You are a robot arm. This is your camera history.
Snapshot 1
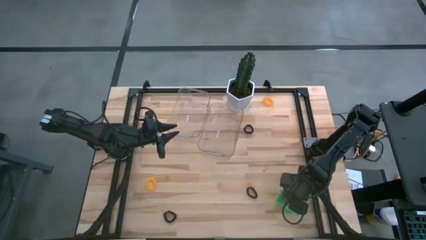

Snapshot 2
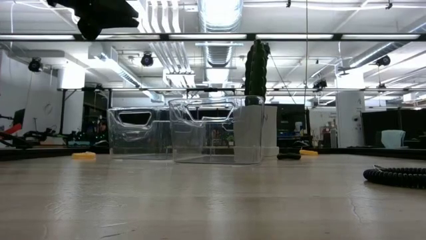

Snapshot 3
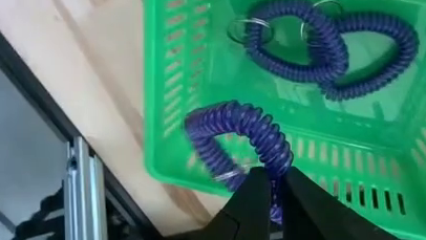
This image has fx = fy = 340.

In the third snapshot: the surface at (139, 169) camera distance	25.7 centimeters
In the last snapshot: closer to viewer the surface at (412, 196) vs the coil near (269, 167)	The coil near (269, 167)
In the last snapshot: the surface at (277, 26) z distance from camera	17.6 centimeters
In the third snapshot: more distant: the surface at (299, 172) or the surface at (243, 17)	The surface at (243, 17)
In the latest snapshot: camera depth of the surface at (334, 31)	15.9 centimeters
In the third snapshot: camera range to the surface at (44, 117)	24.9 centimeters
